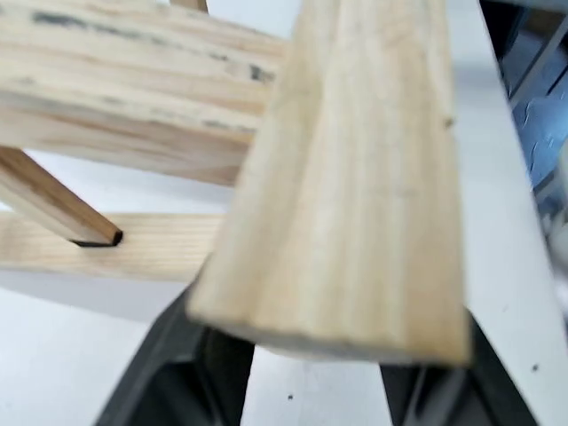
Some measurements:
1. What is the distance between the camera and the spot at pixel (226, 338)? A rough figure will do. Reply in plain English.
In this image, the depth of the spot at pixel (226, 338) is roughly 7 centimetres.
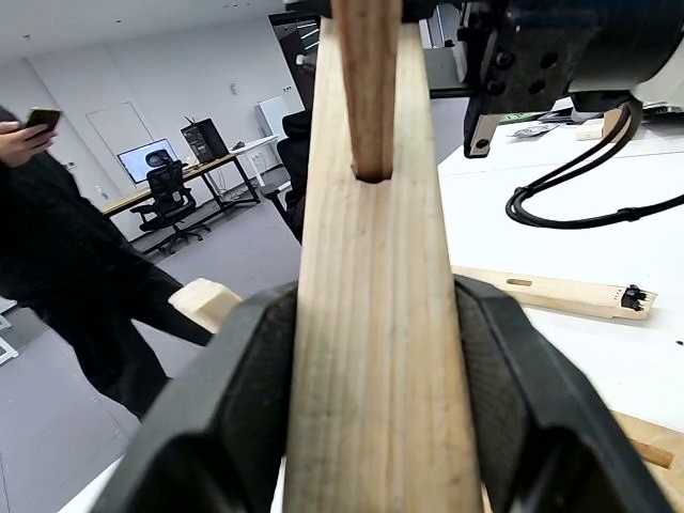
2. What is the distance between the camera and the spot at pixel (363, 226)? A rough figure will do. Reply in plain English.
In this image, the depth of the spot at pixel (363, 226) is roughly 9 centimetres.
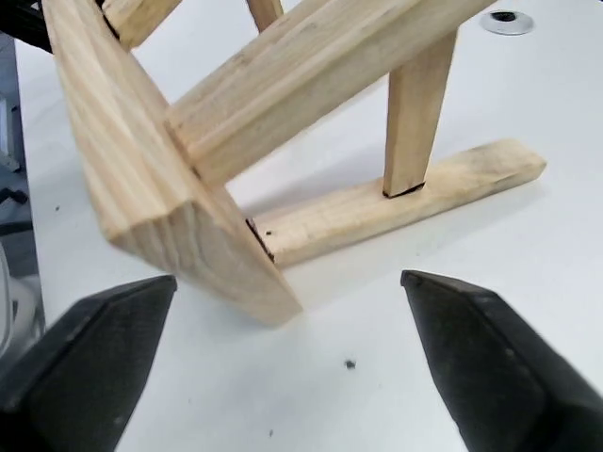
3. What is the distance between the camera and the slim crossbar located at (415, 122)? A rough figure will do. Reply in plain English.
In this image, the depth of the slim crossbar located at (415, 122) is roughly 16 centimetres.
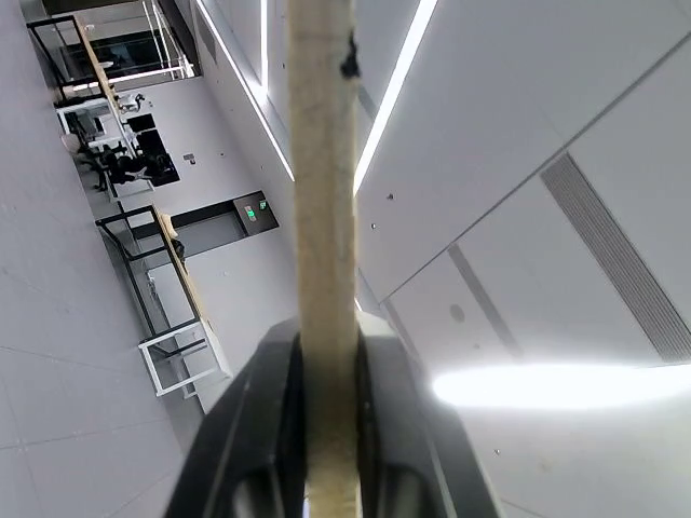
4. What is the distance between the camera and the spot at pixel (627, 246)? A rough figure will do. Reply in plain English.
In this image, the depth of the spot at pixel (627, 246) is roughly 143 centimetres.
